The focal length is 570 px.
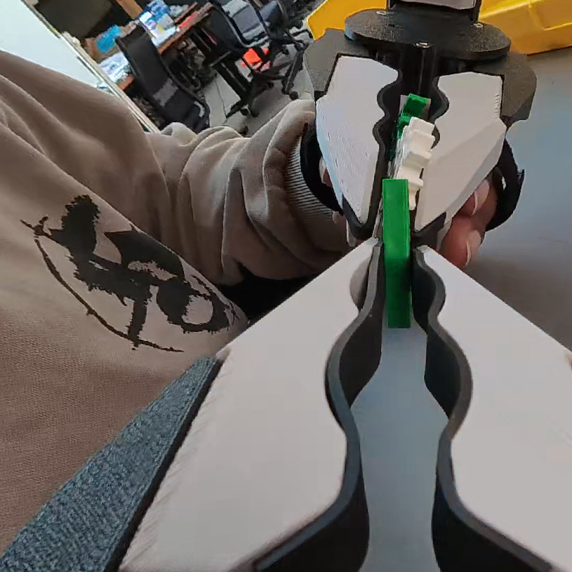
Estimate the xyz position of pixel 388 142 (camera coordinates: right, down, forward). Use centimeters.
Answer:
(3.5, -4.7, 18.7)

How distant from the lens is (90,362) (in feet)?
1.024

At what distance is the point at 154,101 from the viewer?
3.749m

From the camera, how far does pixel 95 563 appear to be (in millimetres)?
70

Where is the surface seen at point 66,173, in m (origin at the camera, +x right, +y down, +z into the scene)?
(-0.139, -0.074, 0.421)

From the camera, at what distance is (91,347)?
0.319 meters

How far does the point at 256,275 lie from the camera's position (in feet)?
1.354

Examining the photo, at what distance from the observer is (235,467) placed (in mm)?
79

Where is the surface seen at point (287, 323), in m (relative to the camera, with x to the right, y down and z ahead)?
(0.001, 0.007, 0.107)

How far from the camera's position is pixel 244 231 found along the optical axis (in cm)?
39.6

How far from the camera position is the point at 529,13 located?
1.274ft

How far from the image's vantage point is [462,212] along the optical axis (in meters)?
0.215
